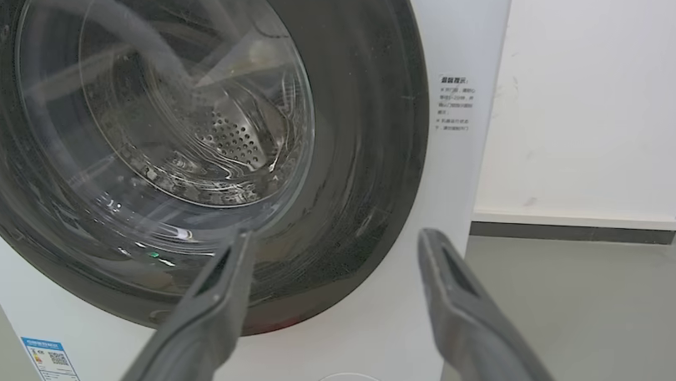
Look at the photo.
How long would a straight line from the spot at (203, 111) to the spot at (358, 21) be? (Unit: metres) 0.210
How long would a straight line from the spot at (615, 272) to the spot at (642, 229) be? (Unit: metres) 0.181
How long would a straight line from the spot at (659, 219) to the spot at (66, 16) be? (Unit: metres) 1.253
